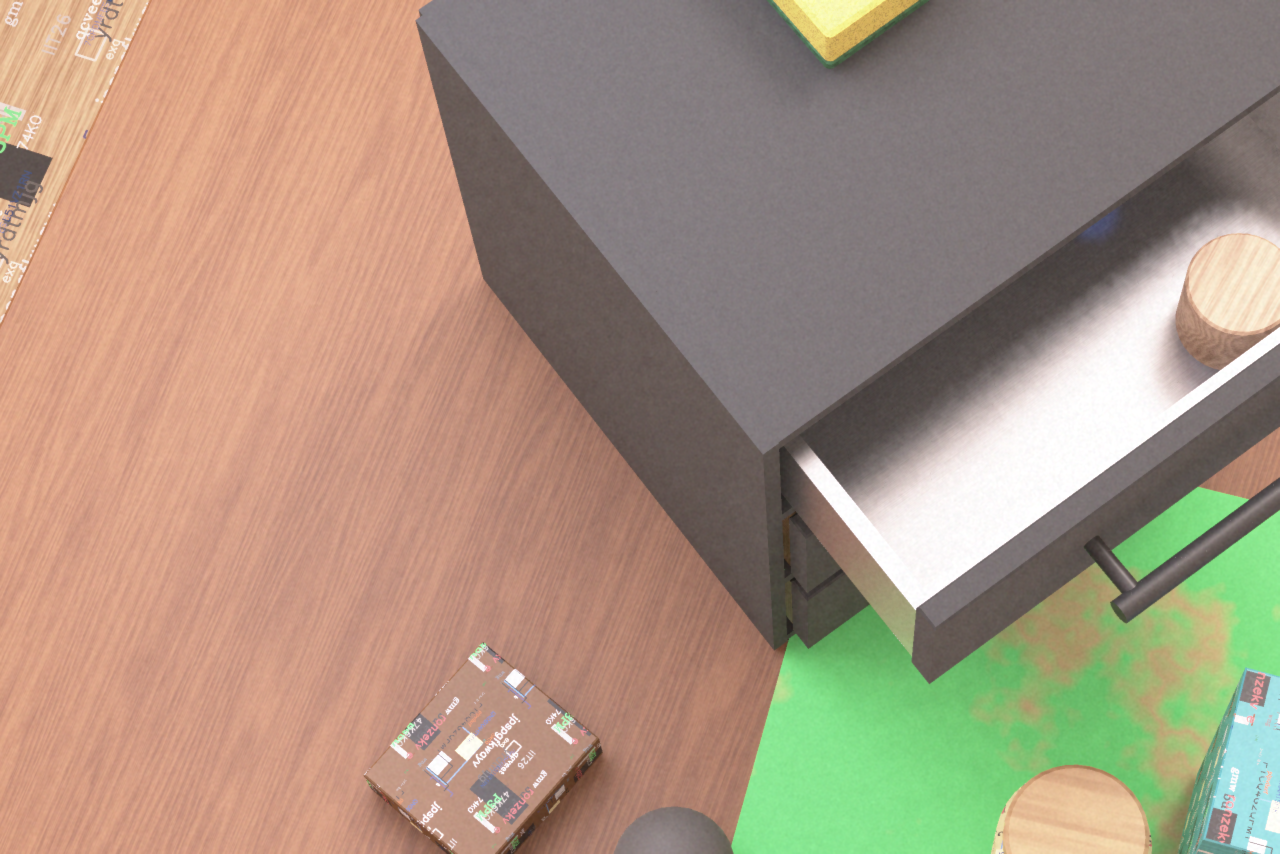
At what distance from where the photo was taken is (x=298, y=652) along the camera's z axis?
5.041 ft

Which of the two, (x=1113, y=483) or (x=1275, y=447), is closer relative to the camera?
(x=1113, y=483)

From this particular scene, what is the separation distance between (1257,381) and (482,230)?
40.8 centimetres

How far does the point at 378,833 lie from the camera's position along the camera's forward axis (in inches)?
59.20

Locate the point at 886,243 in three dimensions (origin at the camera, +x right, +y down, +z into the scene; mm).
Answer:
(100, -74, 1287)

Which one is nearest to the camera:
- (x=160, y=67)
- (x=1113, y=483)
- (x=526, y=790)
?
(x=1113, y=483)

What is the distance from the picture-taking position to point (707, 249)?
129.1 cm

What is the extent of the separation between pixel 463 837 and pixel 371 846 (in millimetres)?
56

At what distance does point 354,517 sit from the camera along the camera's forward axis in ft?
5.114

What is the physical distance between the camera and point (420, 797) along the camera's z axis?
1.478m

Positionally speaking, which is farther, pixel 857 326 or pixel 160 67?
pixel 160 67

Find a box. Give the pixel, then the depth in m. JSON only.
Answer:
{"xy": [484, 760], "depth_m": 1.482}

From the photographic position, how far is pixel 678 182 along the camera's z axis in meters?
1.301

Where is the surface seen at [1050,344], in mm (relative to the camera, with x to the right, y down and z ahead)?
(176, -35, 1362)

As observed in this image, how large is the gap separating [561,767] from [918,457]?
0.249m

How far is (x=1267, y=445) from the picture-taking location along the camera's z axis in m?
1.545

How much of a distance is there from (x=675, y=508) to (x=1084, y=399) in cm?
24.3

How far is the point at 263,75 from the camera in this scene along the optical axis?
1.644m
